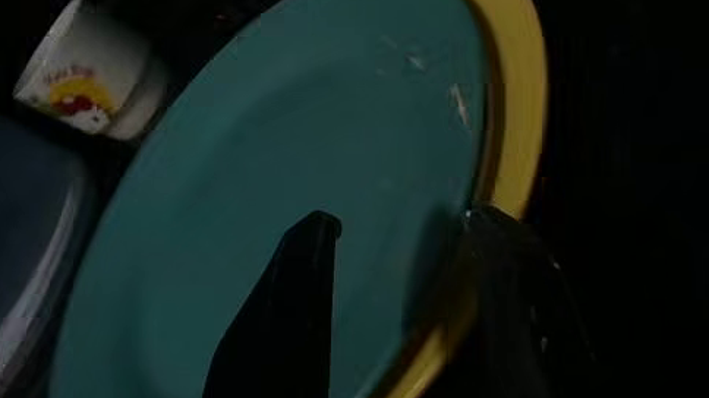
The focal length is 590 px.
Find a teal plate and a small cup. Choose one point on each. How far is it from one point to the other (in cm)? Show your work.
Teal plate: pixel (340, 109), depth ≈ 22.2 cm
Small cup: pixel (93, 73), depth ≈ 39.0 cm
Difference in the image plane ≈ 17.2 cm
Depth difference = 39.0 − 22.2 = 16.8 cm
Total distance = √(difference in the image plane² + depth difference²) = √(17.2² + 16.8²) = 24.0 cm
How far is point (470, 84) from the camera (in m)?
0.156
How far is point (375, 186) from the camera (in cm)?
18.5
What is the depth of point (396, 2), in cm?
20.3
